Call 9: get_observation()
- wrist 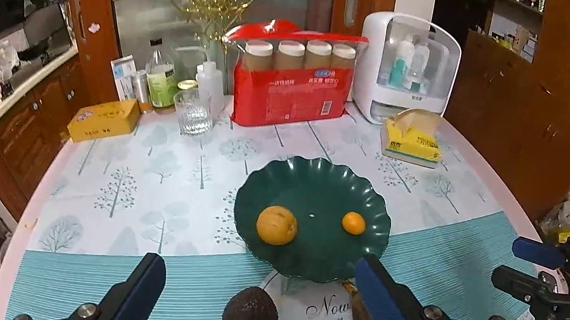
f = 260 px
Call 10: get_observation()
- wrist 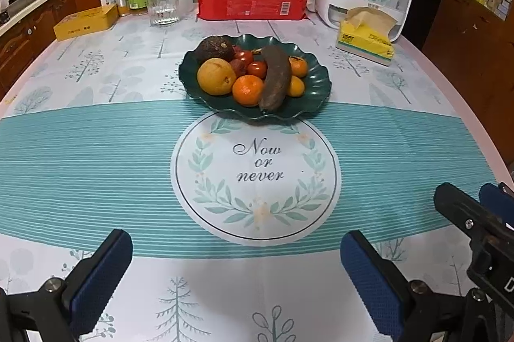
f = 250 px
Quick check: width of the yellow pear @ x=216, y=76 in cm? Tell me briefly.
Roughly 5.3cm.
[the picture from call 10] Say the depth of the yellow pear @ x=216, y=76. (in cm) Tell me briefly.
32.2cm.
